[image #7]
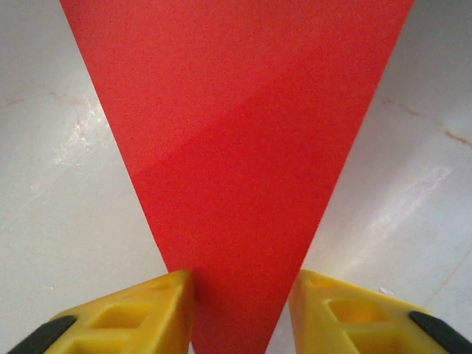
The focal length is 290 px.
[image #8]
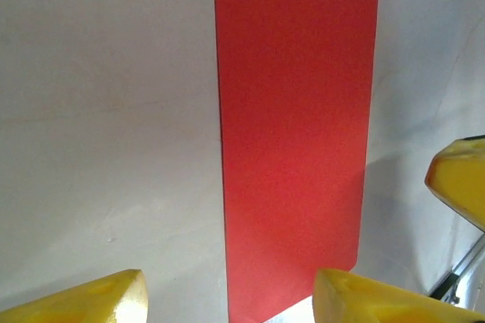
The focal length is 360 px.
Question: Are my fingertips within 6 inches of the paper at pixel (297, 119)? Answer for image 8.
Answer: yep

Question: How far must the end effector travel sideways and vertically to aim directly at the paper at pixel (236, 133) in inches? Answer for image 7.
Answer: left by 0.1 / up by 1.7

